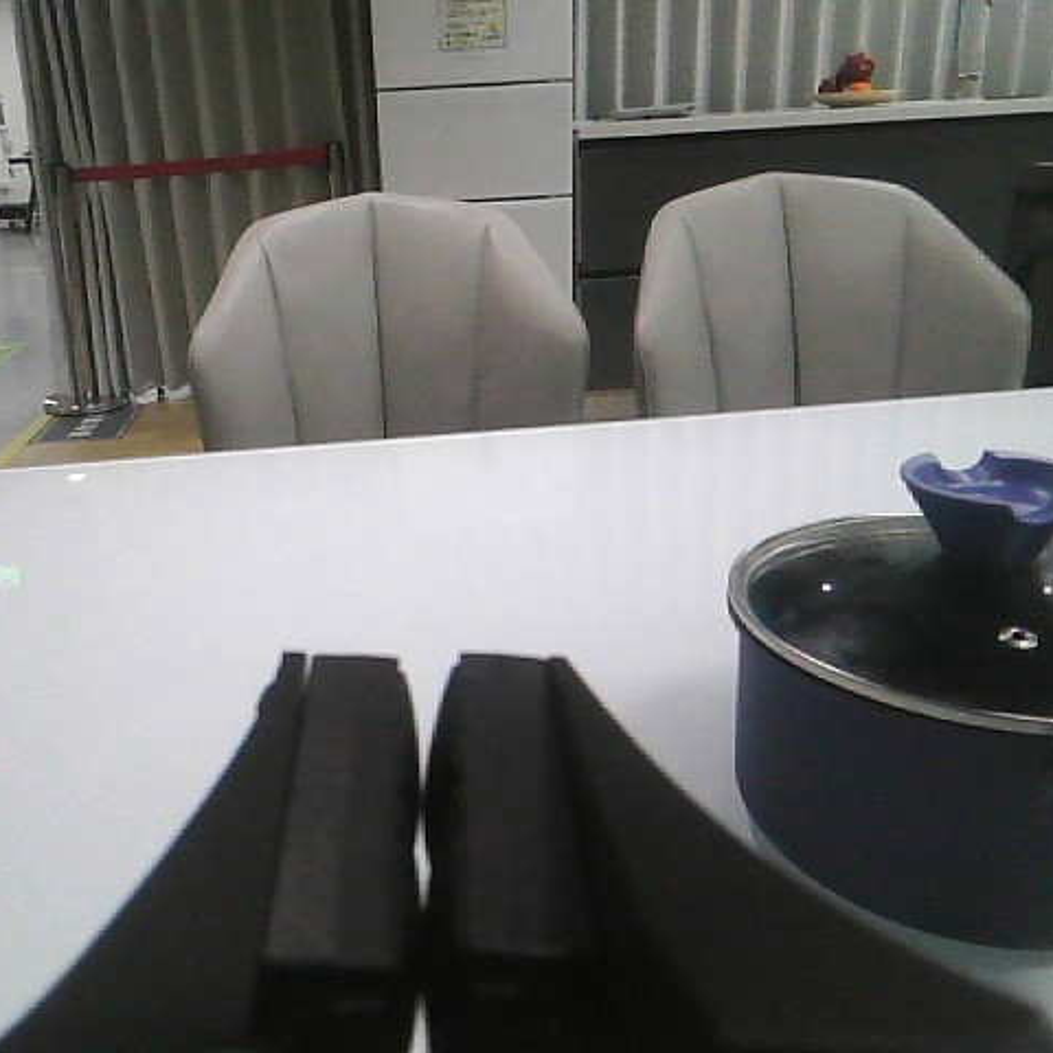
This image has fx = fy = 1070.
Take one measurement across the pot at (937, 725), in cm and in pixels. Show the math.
Real size: about 15.6 cm
Opposite edges: (931, 457), (931, 931)
Size in pixels = 931 - 457 = 474 px
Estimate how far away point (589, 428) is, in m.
0.907
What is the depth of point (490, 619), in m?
0.584
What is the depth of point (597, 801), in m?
0.085
